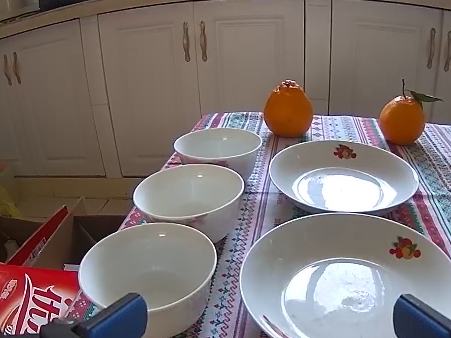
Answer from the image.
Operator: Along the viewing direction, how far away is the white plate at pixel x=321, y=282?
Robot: 0.32 metres
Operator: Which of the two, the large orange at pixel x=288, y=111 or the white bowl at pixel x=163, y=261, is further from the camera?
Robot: the large orange
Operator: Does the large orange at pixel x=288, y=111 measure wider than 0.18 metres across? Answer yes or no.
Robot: no
